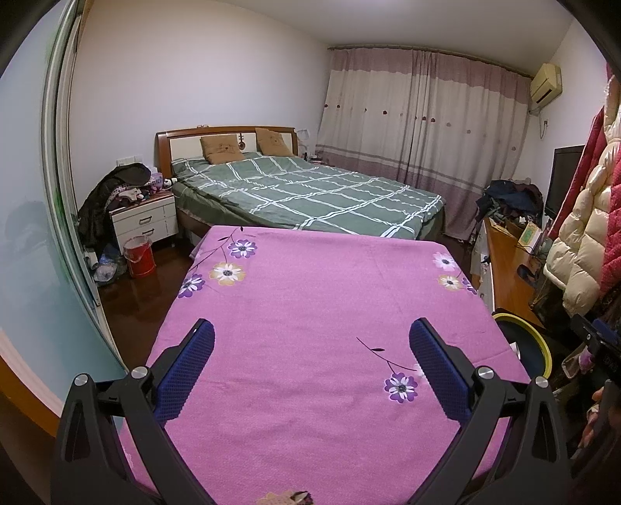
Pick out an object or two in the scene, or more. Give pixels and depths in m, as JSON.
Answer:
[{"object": "green checked cover", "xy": [311, 194], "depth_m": 1.653}, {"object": "pink cloth", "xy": [318, 311], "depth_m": 0.390}, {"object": "white nightstand", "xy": [142, 222], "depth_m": 1.586}, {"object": "red bucket", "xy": [138, 255], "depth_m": 1.462}]

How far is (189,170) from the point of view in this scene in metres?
1.937

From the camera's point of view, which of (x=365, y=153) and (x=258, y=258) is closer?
(x=258, y=258)

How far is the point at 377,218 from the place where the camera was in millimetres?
1312

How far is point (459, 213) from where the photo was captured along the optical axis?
262.9 centimetres

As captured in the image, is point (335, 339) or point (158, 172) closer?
point (335, 339)

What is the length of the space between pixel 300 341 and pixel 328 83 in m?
4.071

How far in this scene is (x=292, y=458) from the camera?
180mm

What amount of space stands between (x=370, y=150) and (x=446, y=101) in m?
1.370

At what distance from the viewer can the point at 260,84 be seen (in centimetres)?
234.3

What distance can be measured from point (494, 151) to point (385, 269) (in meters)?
3.015

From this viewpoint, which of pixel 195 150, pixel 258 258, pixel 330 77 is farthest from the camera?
pixel 330 77

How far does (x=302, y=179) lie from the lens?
2107 mm

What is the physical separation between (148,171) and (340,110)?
9.358 feet

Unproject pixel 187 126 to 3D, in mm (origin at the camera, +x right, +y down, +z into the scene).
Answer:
(-1228, -1311, 1936)

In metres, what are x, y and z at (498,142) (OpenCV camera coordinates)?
(2.421, -1.448, 2.044)

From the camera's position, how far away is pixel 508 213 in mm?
1626

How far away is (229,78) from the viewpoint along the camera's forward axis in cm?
200.9
